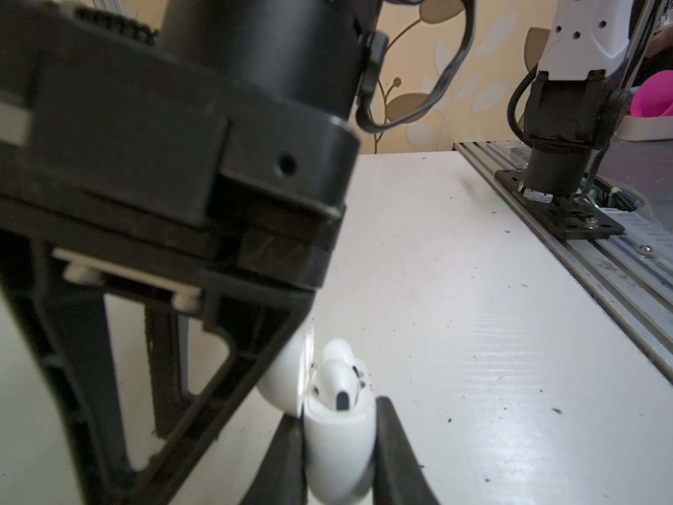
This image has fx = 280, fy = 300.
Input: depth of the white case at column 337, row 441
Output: 71 mm
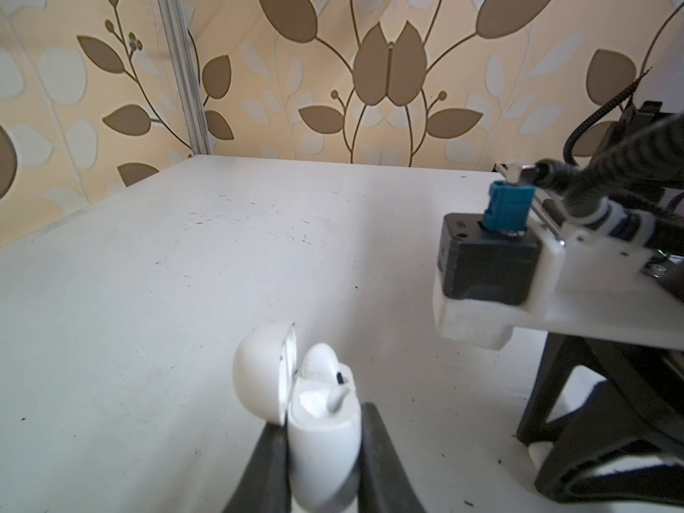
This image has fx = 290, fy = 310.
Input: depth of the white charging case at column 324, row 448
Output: 71 mm
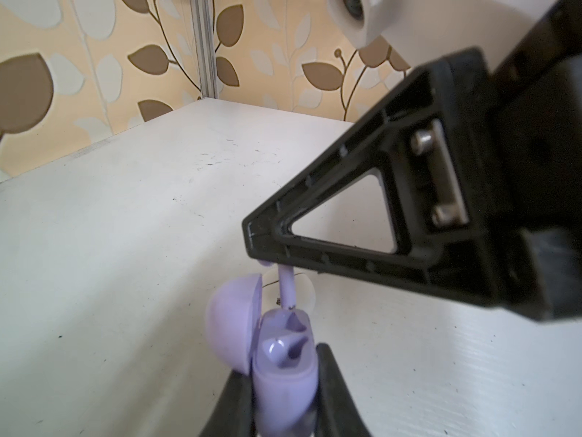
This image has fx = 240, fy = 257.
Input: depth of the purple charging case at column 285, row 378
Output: 68 mm
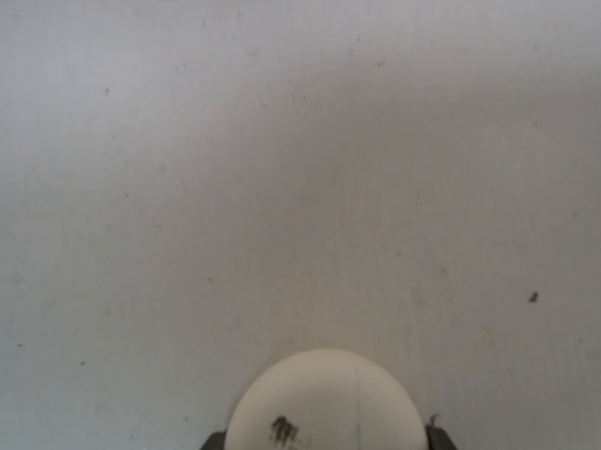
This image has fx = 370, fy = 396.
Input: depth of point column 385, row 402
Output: 82 mm
